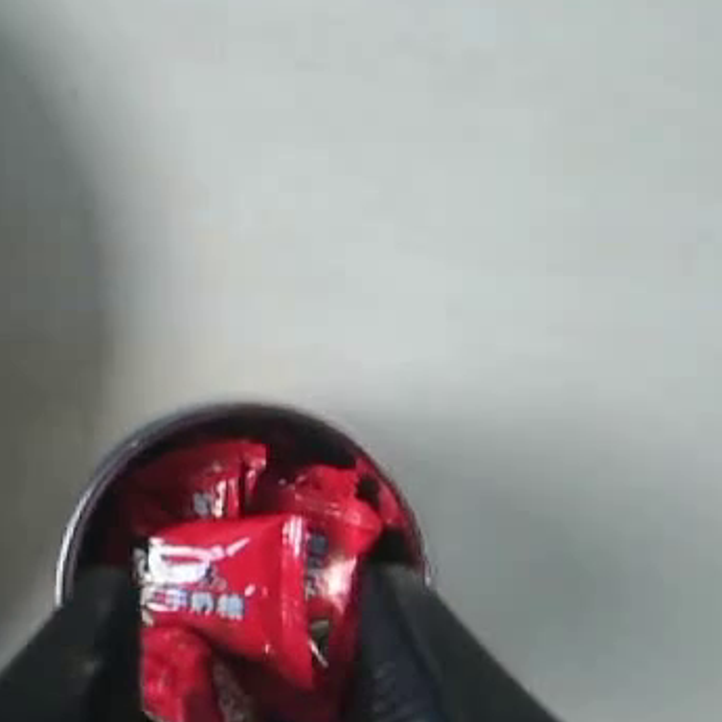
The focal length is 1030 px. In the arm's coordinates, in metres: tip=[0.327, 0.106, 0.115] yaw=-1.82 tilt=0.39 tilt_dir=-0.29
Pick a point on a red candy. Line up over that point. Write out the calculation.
Red candy: pixel (193, 697)
Where the gripper would land: (242, 559)
Offset right in the image ≈ -0.008 m
Offset up in the image ≈ -0.023 m
Image right, in the arm's axes = (cos(yaw), sin(yaw)) = (cos(-1.82), sin(-1.82)) = (-0.247, -0.969)
Image up, in the arm's axes = (-sin(yaw), cos(yaw)) = (0.969, -0.247)
Move = offset right × image right + offset up × image up = -0.008 × (-0.247, -0.969) + (-0.023) × (0.969, -0.247) = (-0.020, 0.013) m
Target = tip + move = (0.327, 0.106) + (-0.020, 0.013) = (0.307, 0.119) m
Length of the move = √((-0.020)² + 0.013²) = 0.024 m
Lined up to begin with (within 0.02 m)? 0.024 ≥ 0.02, so no
